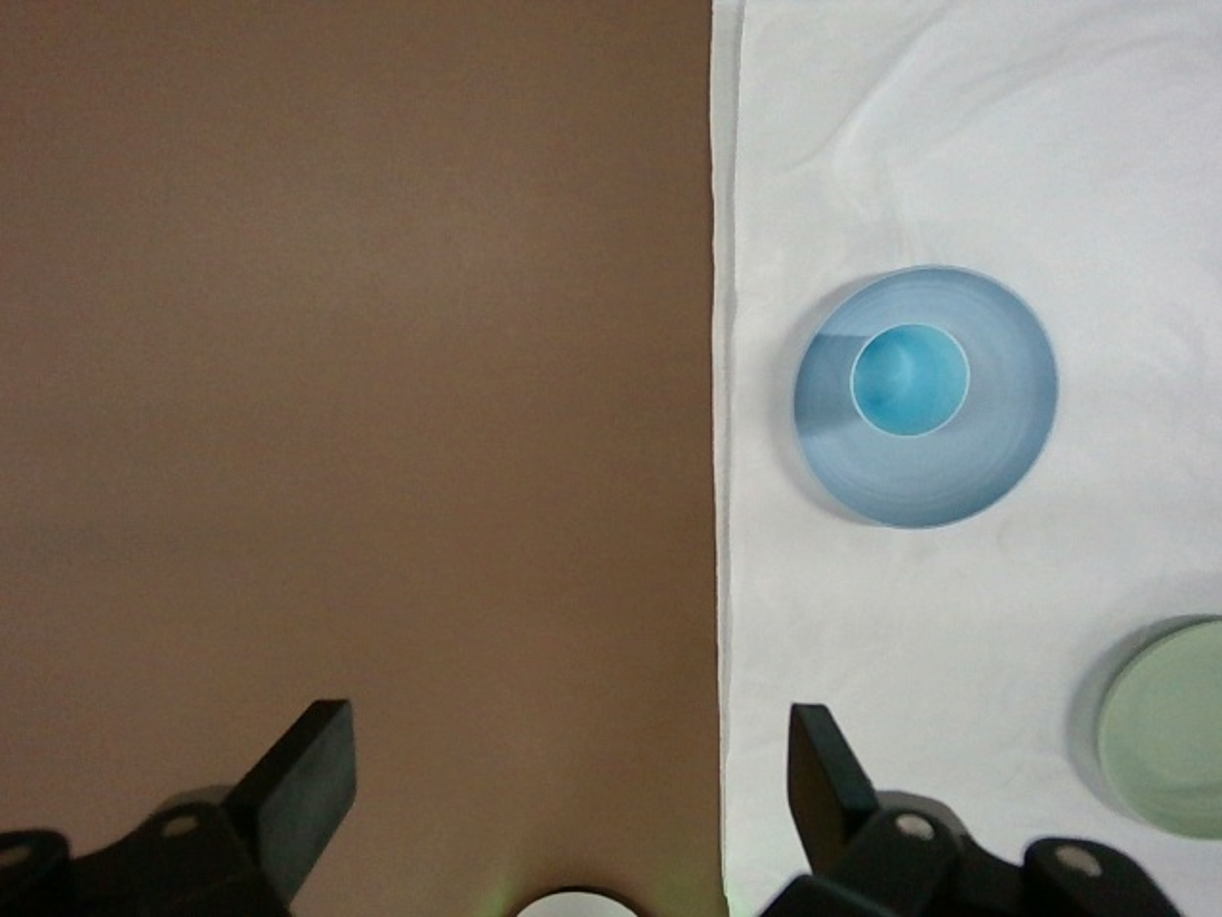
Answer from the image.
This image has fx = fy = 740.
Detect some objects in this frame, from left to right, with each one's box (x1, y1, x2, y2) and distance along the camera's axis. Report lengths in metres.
- white cloth: [714, 0, 1222, 917]; 0.532 m
- blue plate: [794, 267, 1058, 527]; 0.564 m
- light blue cup: [852, 325, 970, 436]; 0.563 m
- green plate: [1098, 621, 1222, 839]; 0.619 m

